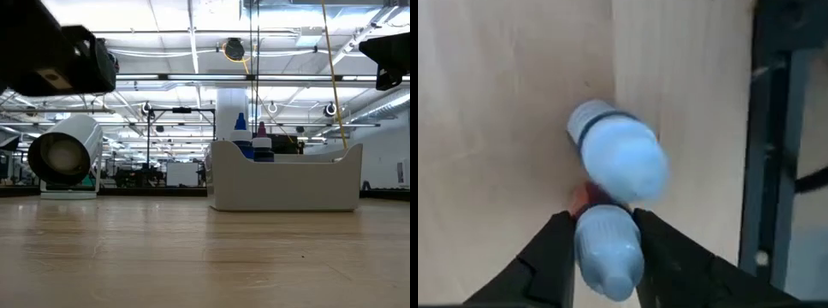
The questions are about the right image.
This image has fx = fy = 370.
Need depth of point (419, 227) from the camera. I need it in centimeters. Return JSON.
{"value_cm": 10.9}

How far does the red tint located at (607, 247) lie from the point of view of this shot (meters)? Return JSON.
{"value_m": 0.080}

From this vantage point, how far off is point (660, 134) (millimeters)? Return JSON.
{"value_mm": 122}

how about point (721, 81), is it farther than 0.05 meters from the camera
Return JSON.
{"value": true}

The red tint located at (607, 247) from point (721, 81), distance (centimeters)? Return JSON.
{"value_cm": 6.9}

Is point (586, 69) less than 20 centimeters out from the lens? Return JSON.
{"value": true}

